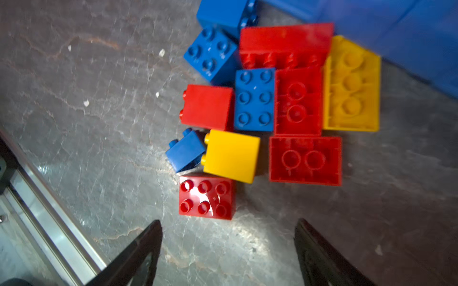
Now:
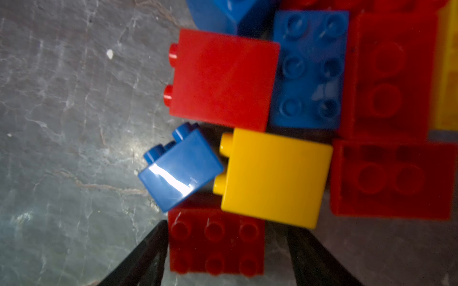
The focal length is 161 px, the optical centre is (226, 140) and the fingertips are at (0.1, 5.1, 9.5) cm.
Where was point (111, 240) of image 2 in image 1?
[149, 201]
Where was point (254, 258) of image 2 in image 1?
[224, 205]
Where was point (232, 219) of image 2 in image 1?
[212, 182]
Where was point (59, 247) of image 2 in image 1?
[121, 204]
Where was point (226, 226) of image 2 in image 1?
[209, 186]
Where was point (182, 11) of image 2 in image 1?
[194, 71]
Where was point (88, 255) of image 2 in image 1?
[136, 210]
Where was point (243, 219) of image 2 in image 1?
[217, 182]
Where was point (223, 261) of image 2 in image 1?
[206, 207]
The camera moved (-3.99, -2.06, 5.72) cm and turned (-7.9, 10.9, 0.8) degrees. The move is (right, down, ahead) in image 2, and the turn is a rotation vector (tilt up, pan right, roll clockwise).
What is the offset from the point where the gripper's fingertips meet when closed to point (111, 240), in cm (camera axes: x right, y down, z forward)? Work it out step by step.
Match in image 1: (149, 201)
Lens distortion: small
With the camera's turn undone = (149, 201) rotated by (7.9, -10.9, -0.8) degrees = (113, 184)
Parallax in y = 184 - 240 = -56 px
Pixels from centre = 184 - 140 = 44 px
Depth = (focal length * move down - pixels from centre * move ahead) / parallax = (161 * (-2.06) - 44 * 5.72) / (-56) = (-331.66 - 251.68) / (-56) = -583.34 / (-56) = 10.4 cm
Right of the camera ≈ -7.5 cm
Down from the camera ≈ 6.1 cm
From the fingertips = (right, down, depth) - fingertips = (-7.5, 6.1, 10.4) - (0.1, 5.1, 9.5) = (-7.6, 1.0, 0.9) cm
Between the fingers? no
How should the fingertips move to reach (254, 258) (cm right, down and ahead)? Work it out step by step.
Match in image 1: (224, 205)
Lens distortion: small
With the camera's turn undone = (224, 205) rotated by (7.9, -10.9, -0.8) degrees = (194, 182)
Parallax in y = 182 - 258 = -76 px
Pixels from centre = 182 - 140 = 42 px
Depth = (focal length * move down - pixels from centre * move ahead) / parallax = (161 * (-2.06) - 42 * 5.72) / (-76) = (-331.66 - 240.24) / (-76) = -571.9 / (-76) = 7.5 cm
Right of the camera ≈ 1.3 cm
Down from the camera ≈ 5.2 cm
From the fingertips = (right, down, depth) - fingertips = (1.3, 5.2, 7.5) - (0.1, 5.1, 9.5) = (1.2, 0.1, -2.0) cm
Between the fingers? yes
